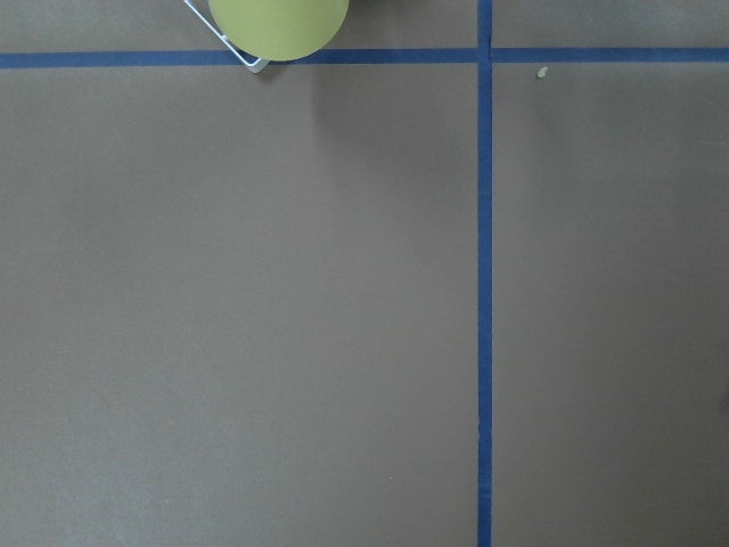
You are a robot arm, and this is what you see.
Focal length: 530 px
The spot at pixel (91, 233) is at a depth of 367 mm.
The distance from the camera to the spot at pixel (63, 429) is 376 mm.
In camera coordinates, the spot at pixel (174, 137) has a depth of 364 mm.
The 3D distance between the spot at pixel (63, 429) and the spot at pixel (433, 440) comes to 264 mm.
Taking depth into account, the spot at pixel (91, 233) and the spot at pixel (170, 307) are 74 mm apart.
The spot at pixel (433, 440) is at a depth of 380 mm.
